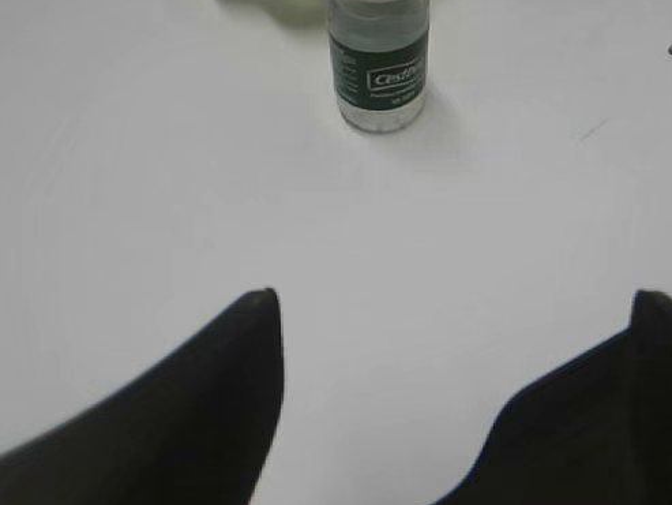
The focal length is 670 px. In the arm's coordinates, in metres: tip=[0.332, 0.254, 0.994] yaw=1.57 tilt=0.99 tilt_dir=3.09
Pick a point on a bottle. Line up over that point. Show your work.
Bottle: pixel (376, 11)
Going straight down, the gripper lands: below the image
Gap right in the image ~ -0.026 m
Gap up in the image ~ 0.230 m
Image right, in the arm's axes = (cos(yaw), sin(yaw)) = (cos(1.57), sin(1.57)) = (0.001, 1.000)
Image up, in the arm's axes = (-sin(yaw), cos(yaw)) = (-1.000, 0.001)
Move = gap right * image right + gap up * image up = -0.026 * (0.001, 1.000) + 0.230 * (-1.000, 0.001) = (-0.230, -0.026) m
New position = tip + move = (0.332, 0.254) + (-0.230, -0.026) = (0.102, 0.228) m
Length of the move = sqrt((-0.230)**2 + (-0.026)**2) = 0.231 m
Lined up before the move (within 0.02 m)? 0.231 >= 0.02, so no
